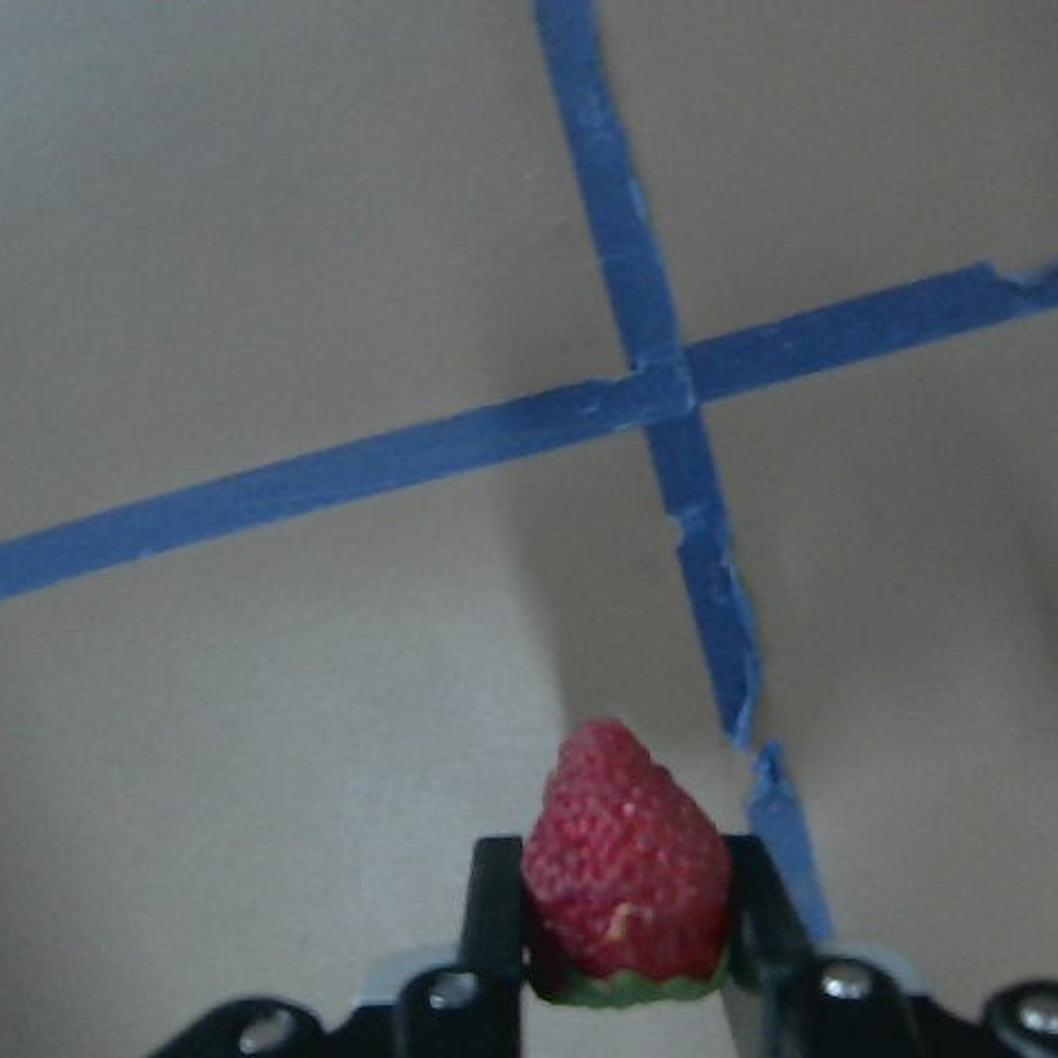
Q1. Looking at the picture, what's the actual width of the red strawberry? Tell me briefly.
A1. Something like 1.1 inches.

